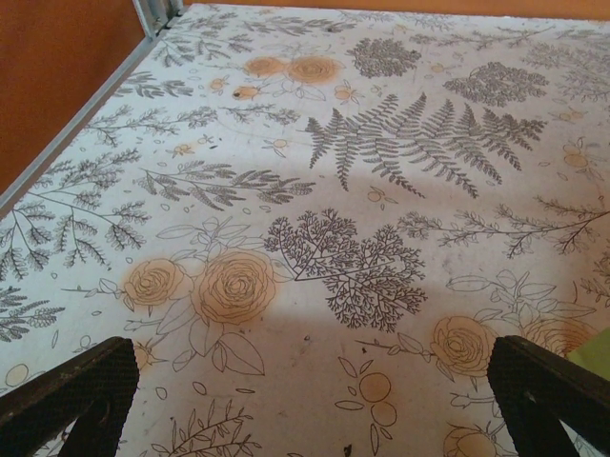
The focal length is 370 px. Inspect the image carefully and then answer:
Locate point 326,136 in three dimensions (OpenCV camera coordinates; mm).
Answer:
(14, -59, 242)

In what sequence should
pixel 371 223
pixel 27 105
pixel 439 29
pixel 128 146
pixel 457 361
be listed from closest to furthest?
pixel 457 361
pixel 371 223
pixel 128 146
pixel 27 105
pixel 439 29

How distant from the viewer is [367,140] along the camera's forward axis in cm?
23.8

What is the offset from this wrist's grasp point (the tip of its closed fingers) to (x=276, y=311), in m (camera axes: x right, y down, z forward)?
(-0.015, 0.005, 0.074)

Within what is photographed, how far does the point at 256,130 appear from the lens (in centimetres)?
24.9

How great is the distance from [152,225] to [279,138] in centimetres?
9.6

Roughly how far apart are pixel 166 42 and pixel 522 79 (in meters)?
0.298

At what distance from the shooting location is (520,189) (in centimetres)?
20.7

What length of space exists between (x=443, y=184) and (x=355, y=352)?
0.112 m

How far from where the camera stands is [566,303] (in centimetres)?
16.5

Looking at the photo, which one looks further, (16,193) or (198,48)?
(198,48)

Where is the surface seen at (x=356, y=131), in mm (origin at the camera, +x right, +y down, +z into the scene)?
(34, -63, 244)

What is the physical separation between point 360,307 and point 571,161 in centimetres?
16.1

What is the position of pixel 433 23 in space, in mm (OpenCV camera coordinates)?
(115, -184, 332)

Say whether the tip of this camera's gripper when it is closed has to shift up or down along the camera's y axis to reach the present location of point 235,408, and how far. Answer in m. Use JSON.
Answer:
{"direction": "down", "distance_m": 0.038}

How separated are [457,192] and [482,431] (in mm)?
121

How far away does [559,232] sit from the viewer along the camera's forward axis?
0.617 ft

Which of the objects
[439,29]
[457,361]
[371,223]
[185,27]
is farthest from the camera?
[185,27]

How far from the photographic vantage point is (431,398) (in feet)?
0.472

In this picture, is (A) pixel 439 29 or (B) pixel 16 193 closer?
(B) pixel 16 193

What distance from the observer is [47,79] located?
1.007 feet

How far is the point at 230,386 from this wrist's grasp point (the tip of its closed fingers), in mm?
71

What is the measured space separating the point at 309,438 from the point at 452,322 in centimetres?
7.7

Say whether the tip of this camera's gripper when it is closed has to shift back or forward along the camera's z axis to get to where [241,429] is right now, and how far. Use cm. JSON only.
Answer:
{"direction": "forward", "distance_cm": 4.5}

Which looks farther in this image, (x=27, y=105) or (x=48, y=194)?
(x=27, y=105)

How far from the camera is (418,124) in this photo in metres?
0.246

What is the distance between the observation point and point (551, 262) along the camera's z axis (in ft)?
0.584
